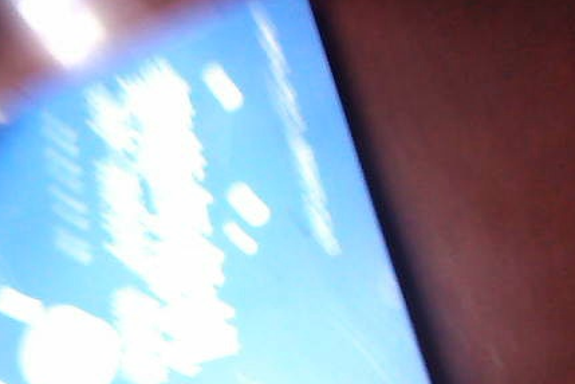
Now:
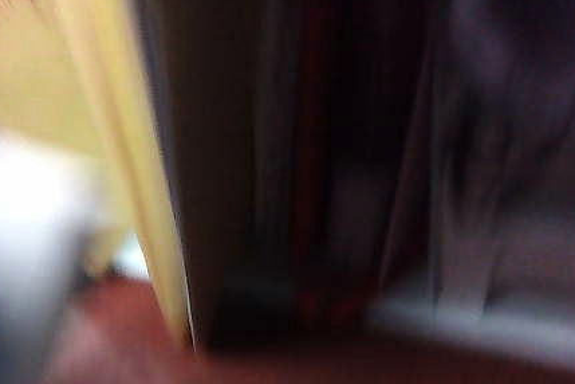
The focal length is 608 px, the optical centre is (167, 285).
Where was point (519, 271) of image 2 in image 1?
out of view
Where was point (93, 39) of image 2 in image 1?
out of view
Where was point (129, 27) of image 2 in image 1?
out of view
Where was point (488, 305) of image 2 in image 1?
out of view
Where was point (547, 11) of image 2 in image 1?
out of view
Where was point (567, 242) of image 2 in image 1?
out of view
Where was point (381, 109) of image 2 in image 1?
out of view
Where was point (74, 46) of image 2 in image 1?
out of view
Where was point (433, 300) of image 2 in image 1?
out of view
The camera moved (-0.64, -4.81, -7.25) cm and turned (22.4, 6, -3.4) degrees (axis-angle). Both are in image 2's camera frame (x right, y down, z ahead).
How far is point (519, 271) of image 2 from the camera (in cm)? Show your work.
Same point in image 1: out of view, so can't triangulate
Depth: about 24.7 cm
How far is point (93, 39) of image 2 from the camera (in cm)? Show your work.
Same point in image 1: out of view, so can't triangulate
Depth: about 17.0 cm
